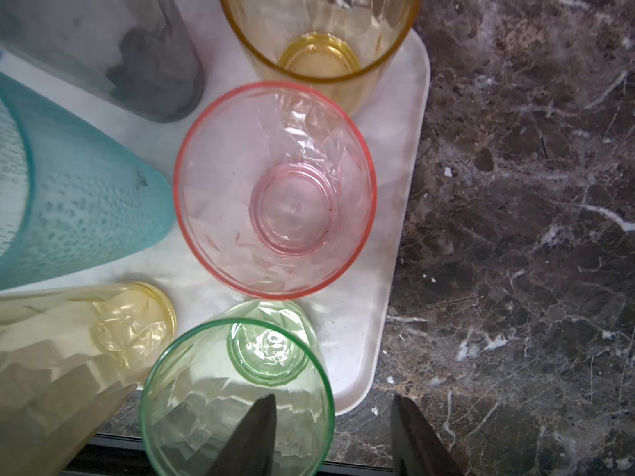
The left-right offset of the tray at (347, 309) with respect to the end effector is 1 centimetre to the right.
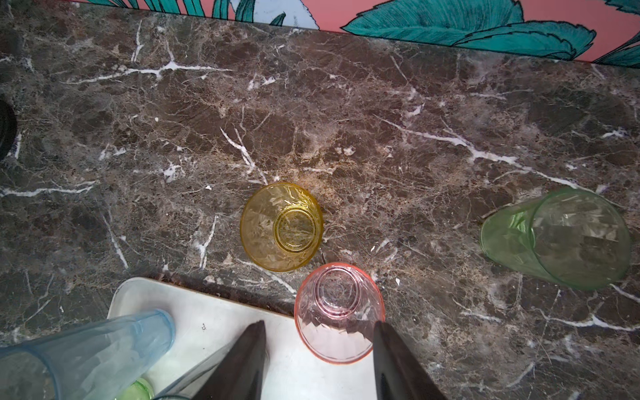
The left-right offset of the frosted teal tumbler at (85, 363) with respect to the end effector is 19 centimetres to the left.
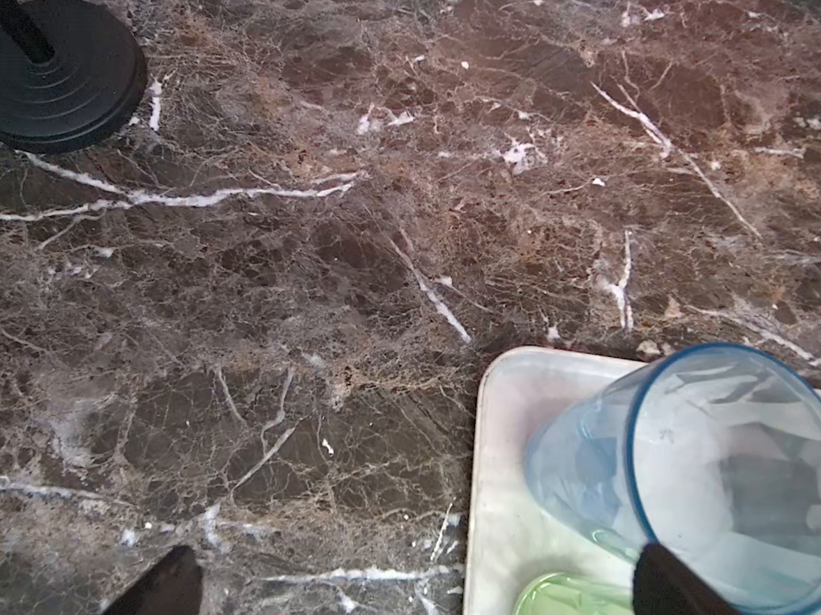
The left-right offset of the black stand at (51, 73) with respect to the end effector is 24 centimetres to the left.
